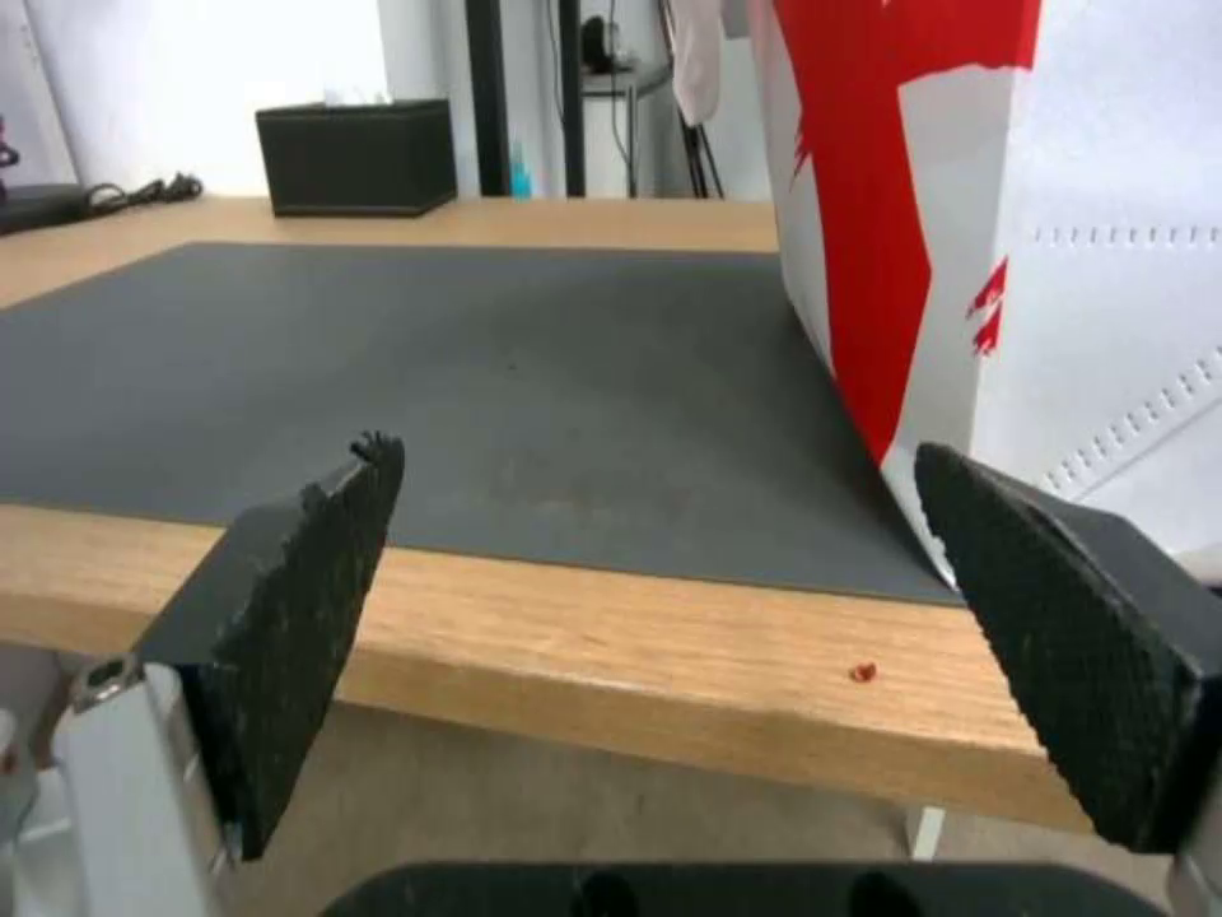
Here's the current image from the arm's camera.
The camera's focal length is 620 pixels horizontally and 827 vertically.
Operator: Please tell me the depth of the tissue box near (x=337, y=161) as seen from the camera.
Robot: 75.8 cm.
